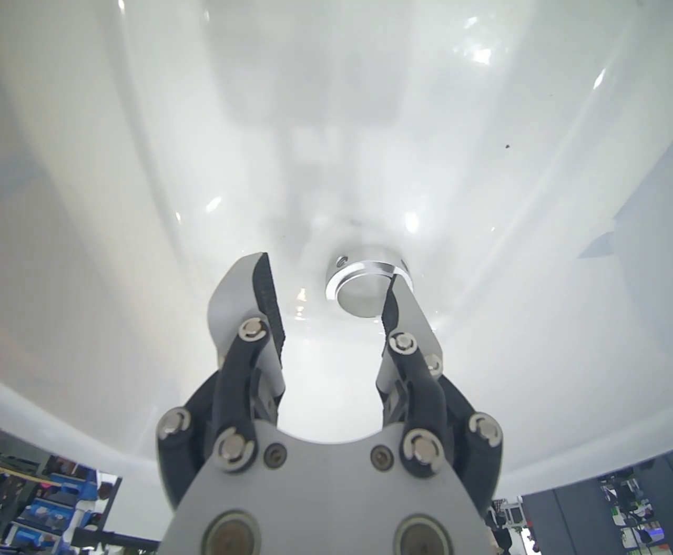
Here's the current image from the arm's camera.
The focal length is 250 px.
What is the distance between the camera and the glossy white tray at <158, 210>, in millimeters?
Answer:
~125 millimeters
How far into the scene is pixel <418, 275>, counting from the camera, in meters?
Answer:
~0.148 meters
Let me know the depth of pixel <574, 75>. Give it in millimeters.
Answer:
~79 millimeters
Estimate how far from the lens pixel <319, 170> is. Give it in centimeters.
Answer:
~11.0 centimeters
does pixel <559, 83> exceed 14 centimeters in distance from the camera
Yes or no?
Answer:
No
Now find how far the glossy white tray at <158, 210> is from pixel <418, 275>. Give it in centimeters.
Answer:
~14.6 centimeters
